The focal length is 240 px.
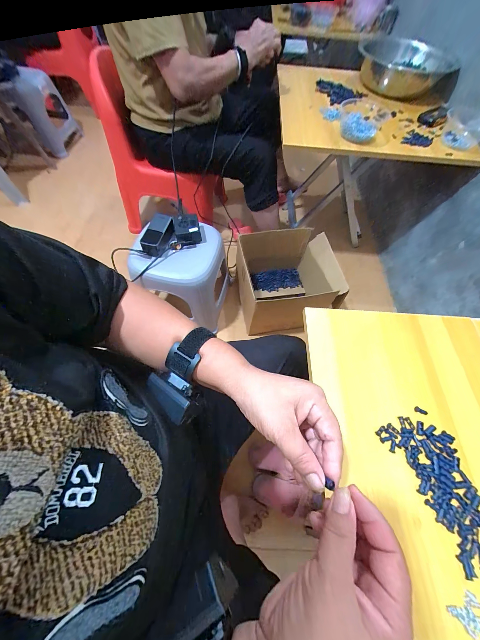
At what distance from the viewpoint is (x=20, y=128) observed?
50.66 inches

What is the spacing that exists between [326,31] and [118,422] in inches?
88.59

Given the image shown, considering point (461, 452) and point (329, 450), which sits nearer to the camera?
point (329, 450)

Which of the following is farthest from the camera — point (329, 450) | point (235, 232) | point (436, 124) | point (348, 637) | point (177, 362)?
point (235, 232)

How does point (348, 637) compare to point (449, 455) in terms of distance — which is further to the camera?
point (449, 455)

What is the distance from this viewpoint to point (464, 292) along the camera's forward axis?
77.9 centimetres

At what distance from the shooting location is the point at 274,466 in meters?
0.717

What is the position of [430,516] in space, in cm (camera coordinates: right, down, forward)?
(22.7, 23.3, 28.5)

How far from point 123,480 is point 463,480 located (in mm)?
397

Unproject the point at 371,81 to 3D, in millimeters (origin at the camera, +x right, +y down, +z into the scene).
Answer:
(467, -848, 854)

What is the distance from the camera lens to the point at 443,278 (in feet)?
2.829

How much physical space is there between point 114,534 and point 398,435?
0.340m

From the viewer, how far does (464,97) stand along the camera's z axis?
78.0cm

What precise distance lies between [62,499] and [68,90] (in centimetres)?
221.5

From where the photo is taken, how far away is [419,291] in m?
0.950

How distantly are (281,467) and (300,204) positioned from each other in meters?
1.288

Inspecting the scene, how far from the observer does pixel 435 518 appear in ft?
0.932

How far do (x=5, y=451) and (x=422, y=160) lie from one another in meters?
1.016

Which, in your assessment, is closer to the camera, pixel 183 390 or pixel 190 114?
pixel 183 390

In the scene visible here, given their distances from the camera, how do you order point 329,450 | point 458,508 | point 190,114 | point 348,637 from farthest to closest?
point 190,114
point 458,508
point 329,450
point 348,637

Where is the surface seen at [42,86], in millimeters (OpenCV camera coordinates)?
(-1057, -1244, 1281)

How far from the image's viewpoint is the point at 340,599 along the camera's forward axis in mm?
145

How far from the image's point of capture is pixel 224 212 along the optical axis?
110.9 centimetres
